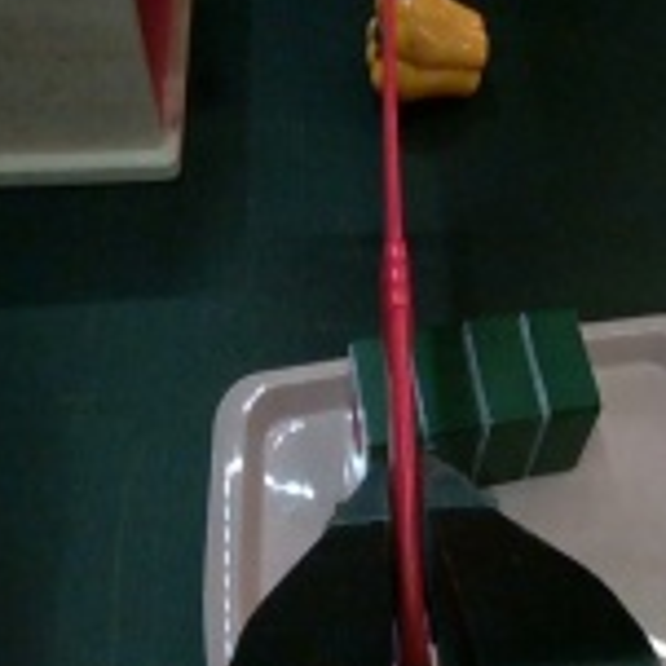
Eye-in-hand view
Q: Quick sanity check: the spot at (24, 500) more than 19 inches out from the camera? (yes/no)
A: No.
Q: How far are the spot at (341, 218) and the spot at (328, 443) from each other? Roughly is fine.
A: Approximately 4 inches.
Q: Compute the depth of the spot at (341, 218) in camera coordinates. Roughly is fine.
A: Approximately 13 inches.
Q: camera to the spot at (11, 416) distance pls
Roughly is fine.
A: Approximately 11 inches.
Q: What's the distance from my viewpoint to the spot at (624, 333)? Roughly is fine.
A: Approximately 12 inches.
